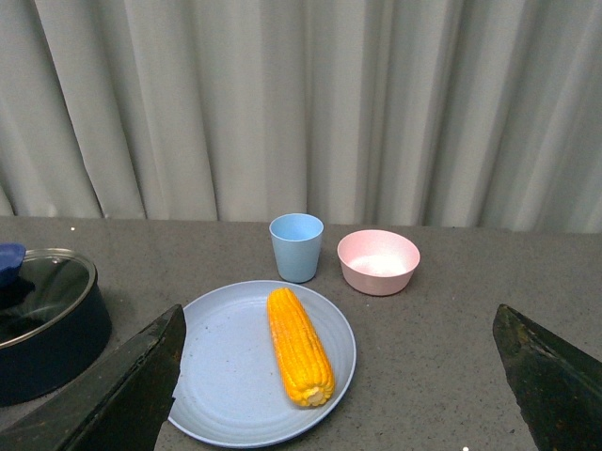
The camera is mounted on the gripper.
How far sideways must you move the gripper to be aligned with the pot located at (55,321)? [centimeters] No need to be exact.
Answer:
left 26cm
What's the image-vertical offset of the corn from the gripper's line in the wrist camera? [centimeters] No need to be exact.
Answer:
down 23cm
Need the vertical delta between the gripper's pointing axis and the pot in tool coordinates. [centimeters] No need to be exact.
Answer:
down 20cm
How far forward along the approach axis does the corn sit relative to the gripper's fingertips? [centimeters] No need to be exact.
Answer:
about 17cm
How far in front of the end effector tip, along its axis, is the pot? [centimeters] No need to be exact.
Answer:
about 20cm
